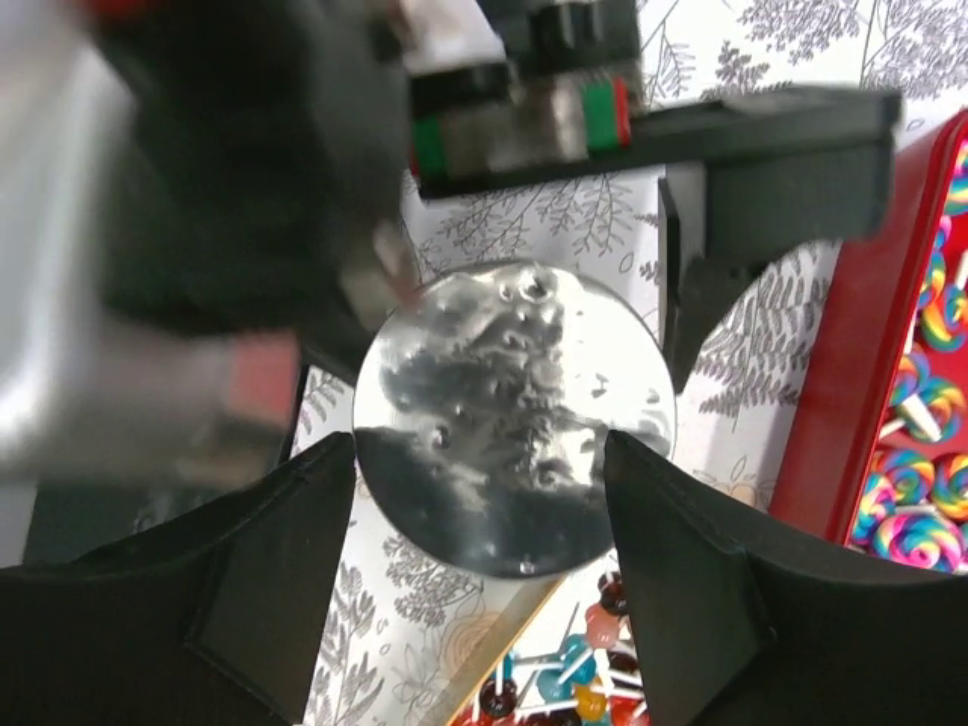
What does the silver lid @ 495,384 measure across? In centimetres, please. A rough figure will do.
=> 7
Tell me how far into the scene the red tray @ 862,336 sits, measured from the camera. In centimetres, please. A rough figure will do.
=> 20
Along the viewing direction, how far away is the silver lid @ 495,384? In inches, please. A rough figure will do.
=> 6
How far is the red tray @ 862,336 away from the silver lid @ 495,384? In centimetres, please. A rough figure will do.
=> 14
